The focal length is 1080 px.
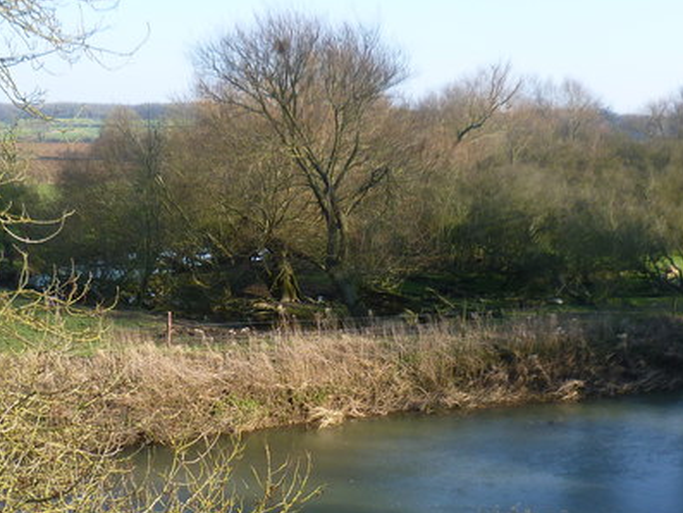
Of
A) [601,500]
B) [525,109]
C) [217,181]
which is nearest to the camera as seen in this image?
[601,500]

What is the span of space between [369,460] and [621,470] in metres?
4.81

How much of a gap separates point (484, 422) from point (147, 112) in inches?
618

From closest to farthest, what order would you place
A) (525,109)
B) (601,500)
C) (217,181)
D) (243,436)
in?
(601,500)
(243,436)
(217,181)
(525,109)

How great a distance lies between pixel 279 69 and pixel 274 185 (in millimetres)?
3332

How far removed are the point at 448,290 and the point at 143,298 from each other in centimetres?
946

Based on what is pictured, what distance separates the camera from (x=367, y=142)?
3148 cm

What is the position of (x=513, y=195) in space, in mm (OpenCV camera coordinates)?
(5301, -1866, 34632)

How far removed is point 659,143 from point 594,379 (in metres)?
15.0

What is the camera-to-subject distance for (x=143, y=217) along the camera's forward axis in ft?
102

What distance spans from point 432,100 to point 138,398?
931 inches

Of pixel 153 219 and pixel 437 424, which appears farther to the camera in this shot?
pixel 153 219

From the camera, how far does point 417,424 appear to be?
24603 mm

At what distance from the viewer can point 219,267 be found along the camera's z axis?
105 feet

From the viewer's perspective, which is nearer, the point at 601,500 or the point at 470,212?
the point at 601,500

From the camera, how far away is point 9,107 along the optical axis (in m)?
7.07

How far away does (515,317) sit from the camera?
29.8m

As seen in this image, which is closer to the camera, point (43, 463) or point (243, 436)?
point (43, 463)

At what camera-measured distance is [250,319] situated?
98.4ft

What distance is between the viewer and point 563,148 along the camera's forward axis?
39.8 meters

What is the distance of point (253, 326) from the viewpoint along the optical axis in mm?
29315

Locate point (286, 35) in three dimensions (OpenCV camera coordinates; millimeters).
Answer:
(-1615, -6337, 31713)

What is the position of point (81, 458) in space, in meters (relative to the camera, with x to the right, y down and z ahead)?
(-1.93, 1.50, 7.86)
